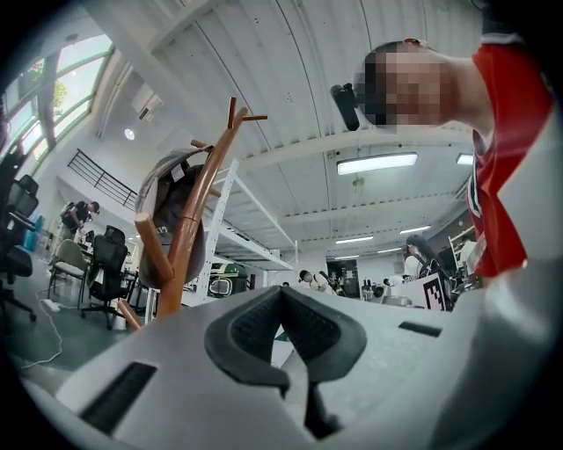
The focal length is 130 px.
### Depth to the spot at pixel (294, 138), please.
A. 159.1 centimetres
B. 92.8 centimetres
A. 159.1 centimetres

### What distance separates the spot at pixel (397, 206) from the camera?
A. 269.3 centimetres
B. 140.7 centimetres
A. 269.3 centimetres

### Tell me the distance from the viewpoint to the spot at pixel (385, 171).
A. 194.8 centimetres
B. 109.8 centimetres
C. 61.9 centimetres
A. 194.8 centimetres

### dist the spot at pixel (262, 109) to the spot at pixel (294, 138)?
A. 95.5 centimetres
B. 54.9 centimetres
B. 54.9 centimetres

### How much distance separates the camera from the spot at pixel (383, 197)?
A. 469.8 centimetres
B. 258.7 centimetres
B. 258.7 centimetres

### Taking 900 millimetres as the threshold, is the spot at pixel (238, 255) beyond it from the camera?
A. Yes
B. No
A. Yes

